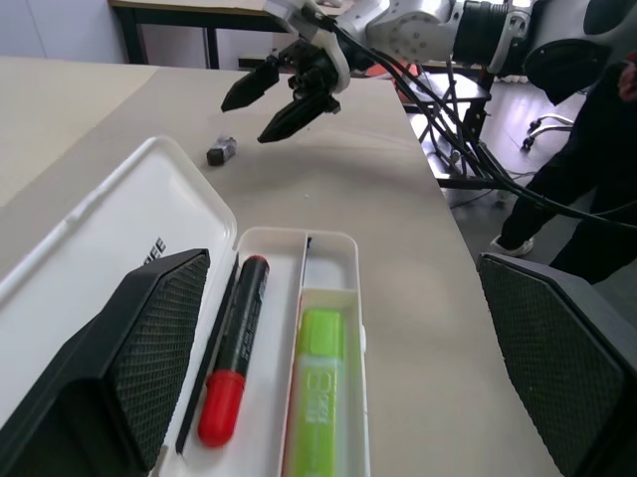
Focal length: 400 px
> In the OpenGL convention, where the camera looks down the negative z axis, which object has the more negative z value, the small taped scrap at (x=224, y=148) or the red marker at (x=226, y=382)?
The small taped scrap
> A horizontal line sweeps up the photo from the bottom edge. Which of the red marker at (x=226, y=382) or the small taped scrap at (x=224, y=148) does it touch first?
The red marker
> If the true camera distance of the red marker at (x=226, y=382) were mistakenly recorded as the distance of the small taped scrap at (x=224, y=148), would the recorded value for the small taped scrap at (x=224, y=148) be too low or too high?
Too low
